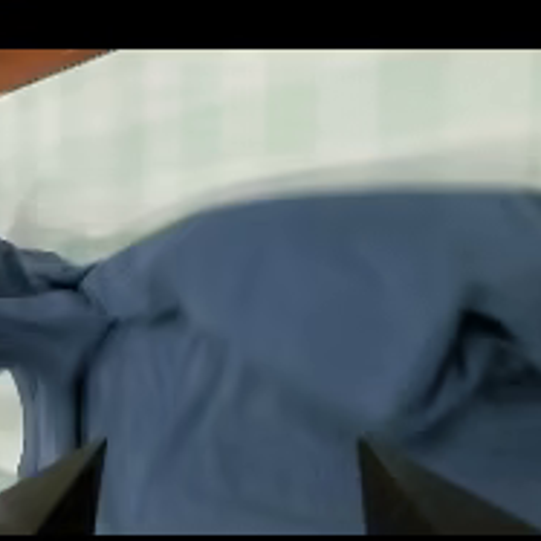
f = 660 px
<question>What is the direct line distance between the surface at (x=533, y=496) and the surface at (x=79, y=215)?
1) 11.8 cm
2) 40.8 cm
3) 22.0 cm
4) 6.4 cm</question>
<answer>2</answer>
<question>Which is farther out, the surface at (x=79, y=215) or the surface at (x=163, y=102)?
1) the surface at (x=79, y=215)
2) the surface at (x=163, y=102)</question>
<answer>1</answer>
<question>Camera distance of the surface at (x=224, y=85)?
1) 27.9 cm
2) 44.3 cm</question>
<answer>2</answer>
